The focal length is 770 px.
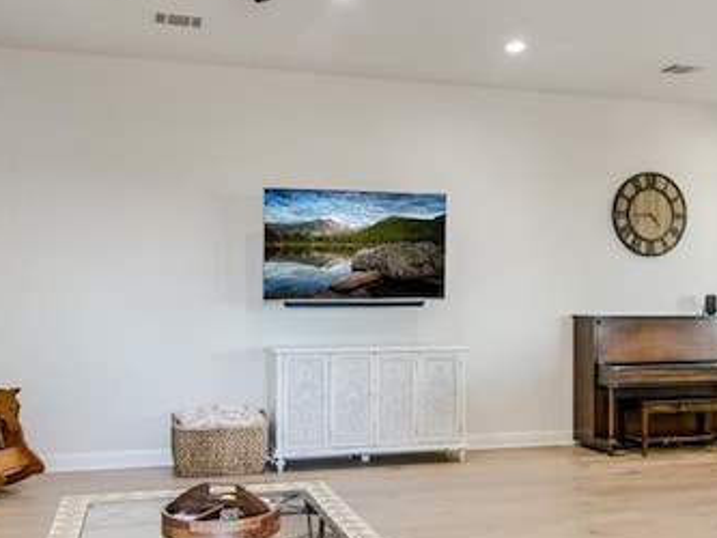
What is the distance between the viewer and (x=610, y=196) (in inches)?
255

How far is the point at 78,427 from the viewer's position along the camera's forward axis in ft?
17.5

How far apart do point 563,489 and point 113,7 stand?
3954 millimetres

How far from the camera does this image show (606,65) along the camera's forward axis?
5.66m

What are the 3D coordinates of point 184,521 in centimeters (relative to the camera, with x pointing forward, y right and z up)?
(234, -54, -78)

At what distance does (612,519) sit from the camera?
13.3 ft

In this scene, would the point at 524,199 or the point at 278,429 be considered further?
the point at 524,199

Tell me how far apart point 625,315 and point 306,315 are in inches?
103

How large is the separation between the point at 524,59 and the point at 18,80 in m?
3.49

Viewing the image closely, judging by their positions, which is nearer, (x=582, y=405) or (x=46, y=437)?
(x=46, y=437)

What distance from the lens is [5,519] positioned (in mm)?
4066

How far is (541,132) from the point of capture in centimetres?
638

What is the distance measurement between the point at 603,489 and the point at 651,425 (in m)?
1.58

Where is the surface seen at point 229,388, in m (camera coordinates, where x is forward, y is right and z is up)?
(5.59, -0.94, -0.87)

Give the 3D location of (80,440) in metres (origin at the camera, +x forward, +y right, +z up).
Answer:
(5.32, -1.93, -1.19)

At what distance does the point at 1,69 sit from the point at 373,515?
3.85 metres

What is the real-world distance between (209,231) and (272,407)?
135 centimetres

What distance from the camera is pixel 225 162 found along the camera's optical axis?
18.6ft

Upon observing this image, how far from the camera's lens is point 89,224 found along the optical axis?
5422mm

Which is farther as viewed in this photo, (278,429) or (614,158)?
(614,158)

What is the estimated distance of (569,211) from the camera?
639cm
